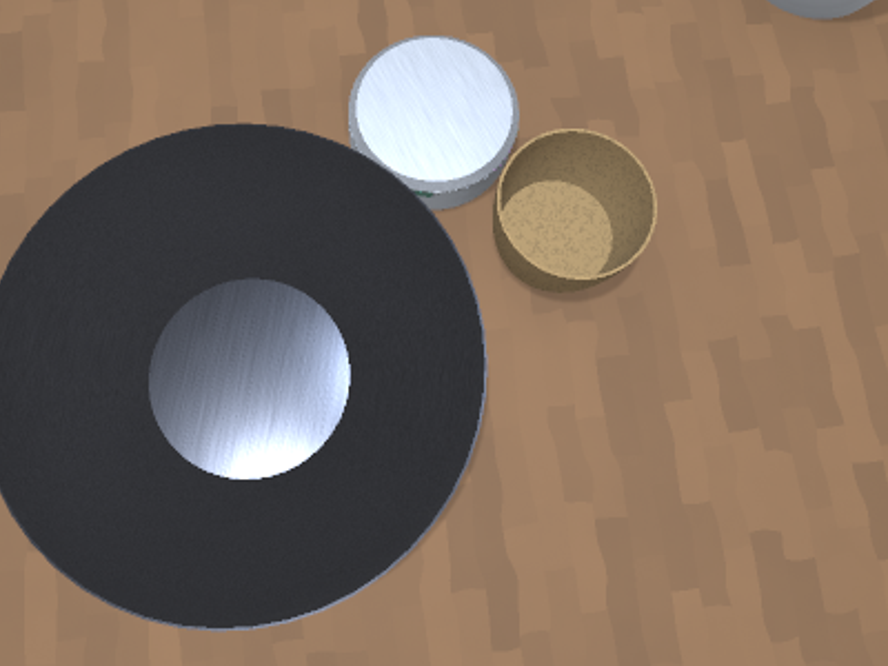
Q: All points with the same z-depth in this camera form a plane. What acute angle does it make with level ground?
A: 12 degrees
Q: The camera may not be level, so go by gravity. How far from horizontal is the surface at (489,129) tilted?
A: 0 degrees
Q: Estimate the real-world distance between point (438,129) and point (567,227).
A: 84 millimeters
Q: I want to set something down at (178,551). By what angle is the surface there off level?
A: 40 degrees
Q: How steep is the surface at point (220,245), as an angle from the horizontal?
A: 36 degrees
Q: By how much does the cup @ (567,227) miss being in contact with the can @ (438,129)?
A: 6 millimeters
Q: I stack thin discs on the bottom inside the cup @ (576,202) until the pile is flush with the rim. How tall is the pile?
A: 49 millimeters
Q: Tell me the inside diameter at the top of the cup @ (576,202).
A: 70 millimeters
